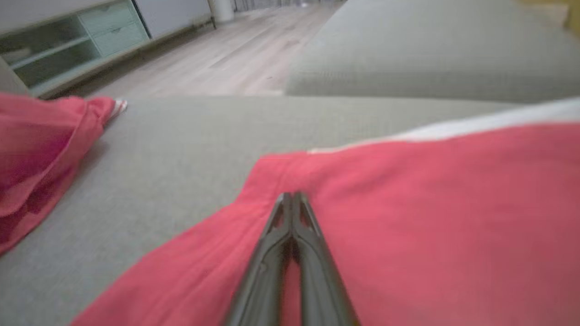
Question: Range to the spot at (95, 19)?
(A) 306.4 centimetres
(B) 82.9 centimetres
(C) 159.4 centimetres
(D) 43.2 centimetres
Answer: C

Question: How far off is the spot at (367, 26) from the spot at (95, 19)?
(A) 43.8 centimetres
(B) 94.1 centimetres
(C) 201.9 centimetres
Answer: C

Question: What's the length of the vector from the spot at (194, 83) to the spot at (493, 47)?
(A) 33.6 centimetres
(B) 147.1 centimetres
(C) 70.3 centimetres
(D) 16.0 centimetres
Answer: B

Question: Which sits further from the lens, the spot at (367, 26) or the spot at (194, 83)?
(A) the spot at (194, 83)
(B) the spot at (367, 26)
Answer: A

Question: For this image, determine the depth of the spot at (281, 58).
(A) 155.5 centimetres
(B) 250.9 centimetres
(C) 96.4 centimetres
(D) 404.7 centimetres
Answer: A

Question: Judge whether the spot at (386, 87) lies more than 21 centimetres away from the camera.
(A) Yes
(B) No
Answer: A

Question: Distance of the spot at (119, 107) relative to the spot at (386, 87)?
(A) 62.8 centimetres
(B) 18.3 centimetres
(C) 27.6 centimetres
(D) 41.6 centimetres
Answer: D

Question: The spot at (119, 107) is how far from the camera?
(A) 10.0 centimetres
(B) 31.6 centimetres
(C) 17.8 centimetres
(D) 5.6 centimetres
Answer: B

